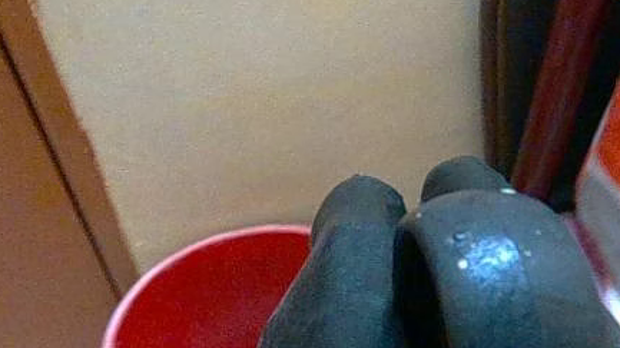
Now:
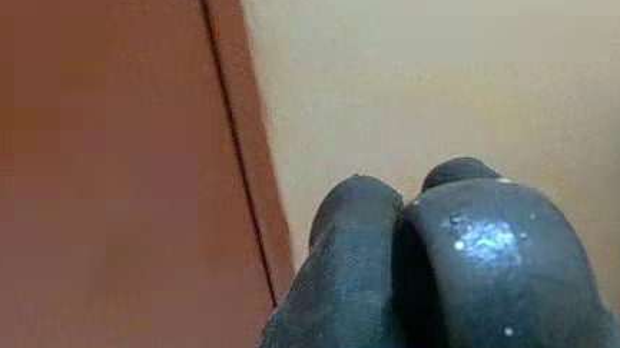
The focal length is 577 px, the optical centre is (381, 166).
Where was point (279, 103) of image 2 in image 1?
out of view
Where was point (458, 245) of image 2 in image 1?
moved
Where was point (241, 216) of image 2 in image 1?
[11, 128]
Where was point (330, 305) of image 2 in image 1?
on the gripper
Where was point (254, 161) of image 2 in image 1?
[13, 51]
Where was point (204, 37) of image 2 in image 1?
out of view
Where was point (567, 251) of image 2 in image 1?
on the gripper
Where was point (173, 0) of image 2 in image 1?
out of view
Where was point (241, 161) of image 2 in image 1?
out of view
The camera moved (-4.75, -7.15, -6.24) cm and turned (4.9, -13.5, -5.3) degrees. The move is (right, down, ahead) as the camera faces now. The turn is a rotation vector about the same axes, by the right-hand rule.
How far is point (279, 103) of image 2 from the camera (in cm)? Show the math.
In image 1: out of view, so can't triangulate
Depth ≈ 58.7 cm
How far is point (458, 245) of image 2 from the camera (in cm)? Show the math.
In image 1: it moved, so can't triangulate
Depth ≈ 5.8 cm
